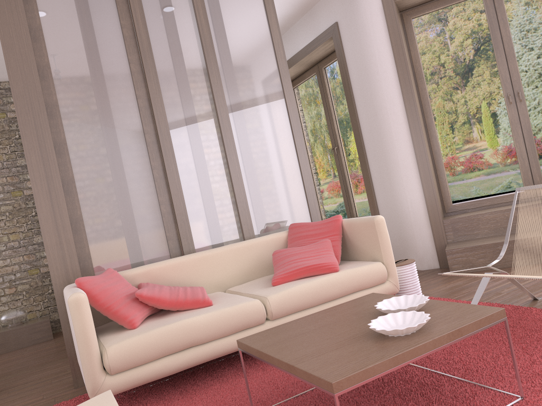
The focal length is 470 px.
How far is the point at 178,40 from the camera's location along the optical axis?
13.3 feet

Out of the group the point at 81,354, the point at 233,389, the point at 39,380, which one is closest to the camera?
the point at 81,354

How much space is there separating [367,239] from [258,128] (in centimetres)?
145

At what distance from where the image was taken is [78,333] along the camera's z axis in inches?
98.1

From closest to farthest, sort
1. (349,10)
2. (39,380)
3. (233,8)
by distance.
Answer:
(39,380) → (233,8) → (349,10)

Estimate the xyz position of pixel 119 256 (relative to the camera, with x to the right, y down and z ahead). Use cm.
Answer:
(-119, 42, 371)

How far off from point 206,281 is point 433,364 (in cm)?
182

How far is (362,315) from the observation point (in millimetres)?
2226

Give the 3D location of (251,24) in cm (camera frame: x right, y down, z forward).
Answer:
(-18, -165, 432)

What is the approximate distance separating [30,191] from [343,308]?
4944mm

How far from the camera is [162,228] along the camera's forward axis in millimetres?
3875

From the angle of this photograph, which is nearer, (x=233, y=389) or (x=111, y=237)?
(x=233, y=389)

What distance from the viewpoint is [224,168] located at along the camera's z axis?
411 cm

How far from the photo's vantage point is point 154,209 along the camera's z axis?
3862 mm

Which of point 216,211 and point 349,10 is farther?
point 349,10

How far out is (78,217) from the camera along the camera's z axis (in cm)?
359

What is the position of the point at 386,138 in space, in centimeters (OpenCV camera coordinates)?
(122, -69, 499)

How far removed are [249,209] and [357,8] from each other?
2.56 m

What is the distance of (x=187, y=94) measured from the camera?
403 centimetres

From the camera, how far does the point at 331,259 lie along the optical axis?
10.9 feet

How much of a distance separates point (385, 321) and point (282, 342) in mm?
456

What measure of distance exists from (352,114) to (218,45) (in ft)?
6.23

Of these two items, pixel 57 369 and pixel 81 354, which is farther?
pixel 57 369
